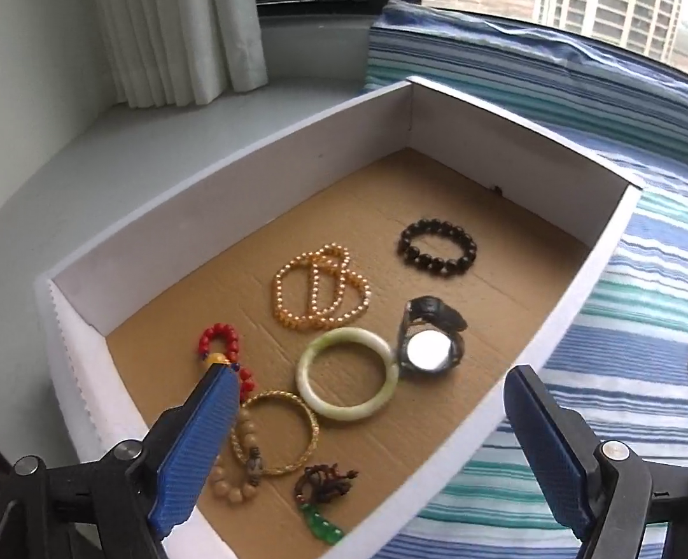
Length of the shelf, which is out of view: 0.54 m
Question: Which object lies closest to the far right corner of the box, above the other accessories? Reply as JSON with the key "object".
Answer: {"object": "black beaded bracelet"}

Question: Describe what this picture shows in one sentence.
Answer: A gripper with blue finger pads is held over a shallow open box containing several bracelets, bangles and other accessories, beside a striped fabric and a curtain.

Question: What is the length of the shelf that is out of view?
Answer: The shelf is 0.54 m long.

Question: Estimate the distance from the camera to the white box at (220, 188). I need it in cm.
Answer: 35.3 centimetres

